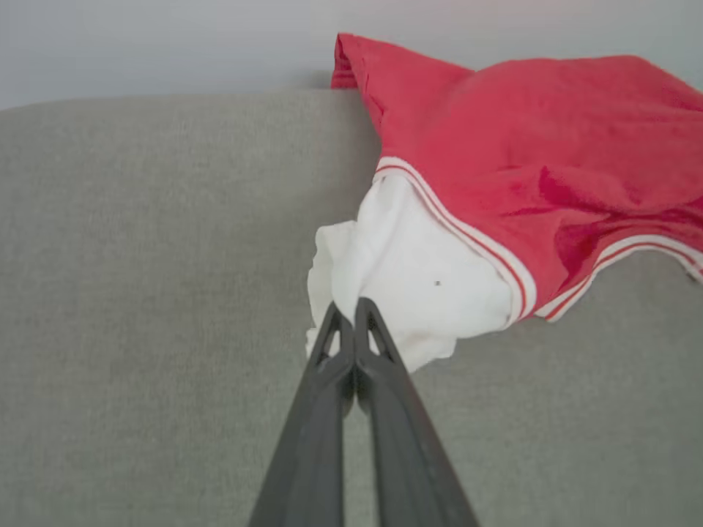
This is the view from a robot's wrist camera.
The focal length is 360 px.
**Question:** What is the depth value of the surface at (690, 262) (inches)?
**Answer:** Roughly 10.0 in from the viewpoint.

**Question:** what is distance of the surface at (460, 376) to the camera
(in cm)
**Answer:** Somewhere near 21.8 cm.

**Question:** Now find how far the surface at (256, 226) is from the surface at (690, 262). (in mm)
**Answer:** Looks like 320 mm.

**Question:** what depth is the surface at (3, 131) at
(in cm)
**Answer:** About 26.7 cm.

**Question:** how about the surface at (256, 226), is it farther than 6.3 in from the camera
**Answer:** Yes.

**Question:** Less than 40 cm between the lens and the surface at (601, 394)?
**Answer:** Yes.

